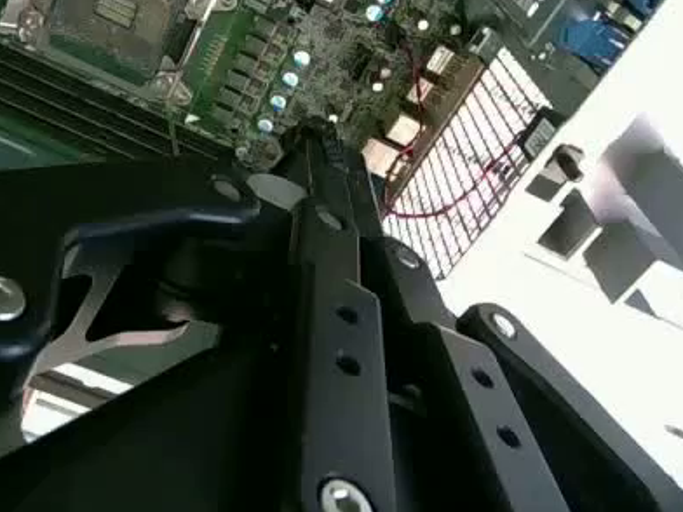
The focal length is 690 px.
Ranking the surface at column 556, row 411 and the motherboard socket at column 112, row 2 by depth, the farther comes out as the motherboard socket at column 112, row 2.
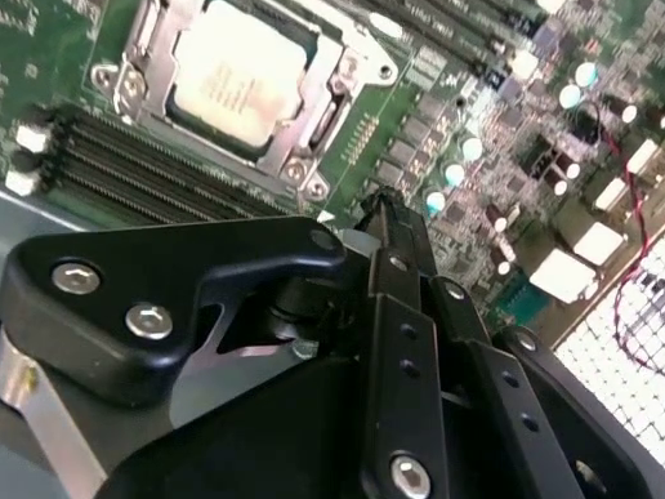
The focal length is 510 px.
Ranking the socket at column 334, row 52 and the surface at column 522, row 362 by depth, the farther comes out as the socket at column 334, row 52.
